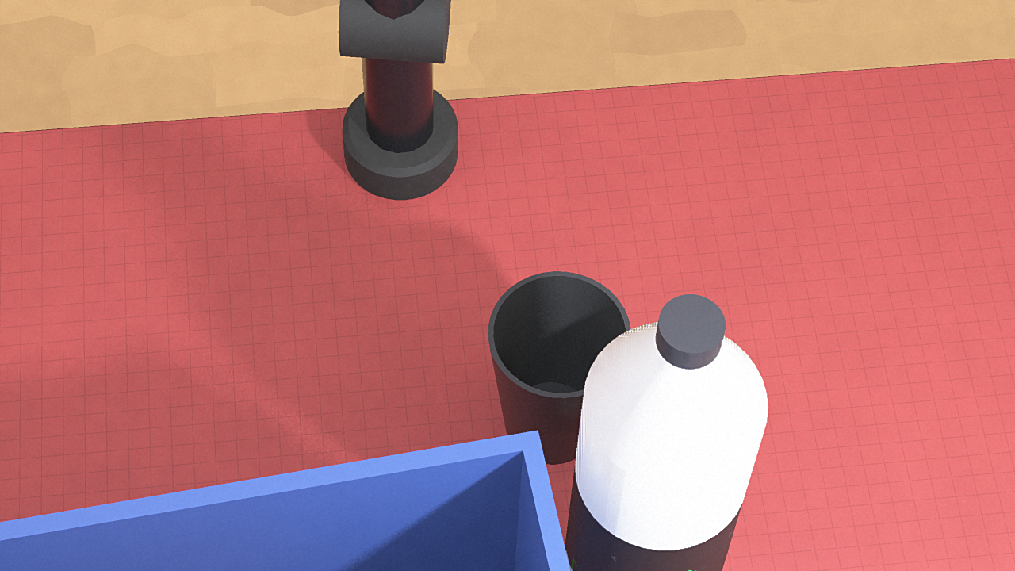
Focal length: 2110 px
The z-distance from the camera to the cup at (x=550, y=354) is 124.2 centimetres.
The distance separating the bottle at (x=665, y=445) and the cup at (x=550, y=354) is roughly 27.5 centimetres.
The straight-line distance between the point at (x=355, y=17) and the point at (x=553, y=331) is 21.2 centimetres.
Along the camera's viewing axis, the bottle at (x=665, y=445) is 97.4 centimetres out.
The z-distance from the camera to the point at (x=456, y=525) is 106.9 centimetres.
